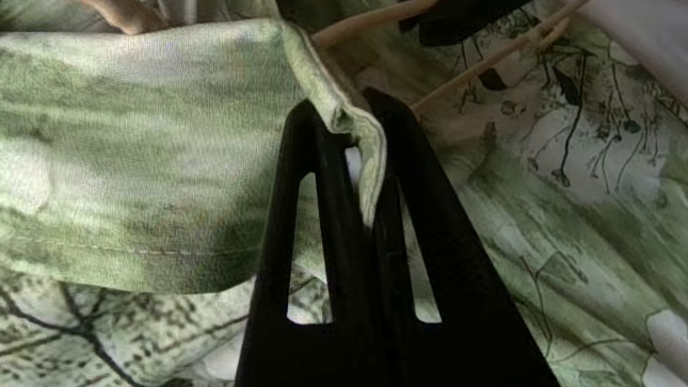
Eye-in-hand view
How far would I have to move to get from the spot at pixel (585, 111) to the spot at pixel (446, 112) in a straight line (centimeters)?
7.5cm
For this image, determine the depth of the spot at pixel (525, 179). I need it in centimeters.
35.9cm
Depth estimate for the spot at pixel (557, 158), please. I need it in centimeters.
36.7cm
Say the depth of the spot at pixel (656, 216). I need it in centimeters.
36.8cm
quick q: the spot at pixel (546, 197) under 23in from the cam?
Yes
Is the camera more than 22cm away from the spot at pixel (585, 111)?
Yes
